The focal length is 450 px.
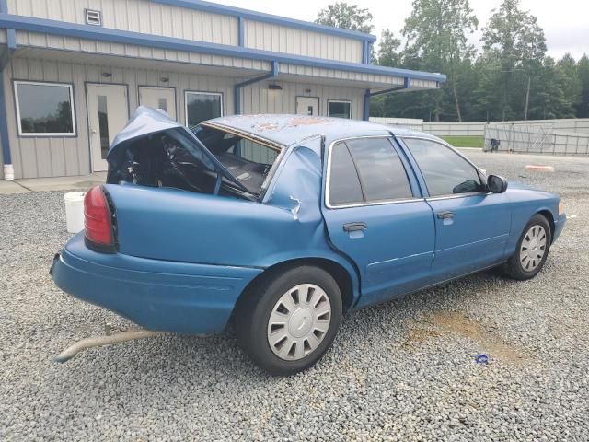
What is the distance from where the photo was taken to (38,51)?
9203 mm

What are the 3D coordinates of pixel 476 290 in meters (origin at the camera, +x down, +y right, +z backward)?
(0.65, 1.70, -4.26)

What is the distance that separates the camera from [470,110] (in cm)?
7325

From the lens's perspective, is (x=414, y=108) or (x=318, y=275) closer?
(x=318, y=275)

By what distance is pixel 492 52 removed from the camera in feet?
242

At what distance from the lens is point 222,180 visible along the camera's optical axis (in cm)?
275

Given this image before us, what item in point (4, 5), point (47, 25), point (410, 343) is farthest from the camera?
point (4, 5)

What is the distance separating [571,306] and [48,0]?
12.9 metres

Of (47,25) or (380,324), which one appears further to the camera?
(47,25)

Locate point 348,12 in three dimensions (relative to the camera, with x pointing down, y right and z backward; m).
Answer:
(-34.28, 8.85, -74.69)

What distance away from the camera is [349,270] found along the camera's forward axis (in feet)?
9.52

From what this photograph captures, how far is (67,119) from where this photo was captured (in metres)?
10.9

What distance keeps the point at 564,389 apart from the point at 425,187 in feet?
5.20

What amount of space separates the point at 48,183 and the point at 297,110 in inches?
306

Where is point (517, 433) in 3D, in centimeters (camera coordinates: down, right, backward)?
(107, 113, -230)

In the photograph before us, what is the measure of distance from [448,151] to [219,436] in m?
2.83

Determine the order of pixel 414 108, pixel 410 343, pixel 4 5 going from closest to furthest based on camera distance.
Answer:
pixel 410 343, pixel 4 5, pixel 414 108

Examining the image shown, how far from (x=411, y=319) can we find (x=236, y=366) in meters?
1.50

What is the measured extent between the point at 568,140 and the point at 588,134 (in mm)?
1702

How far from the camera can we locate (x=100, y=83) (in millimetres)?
11102

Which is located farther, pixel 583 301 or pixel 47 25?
pixel 47 25

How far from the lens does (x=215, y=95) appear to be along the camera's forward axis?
12.9 m

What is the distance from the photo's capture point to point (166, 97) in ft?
39.5
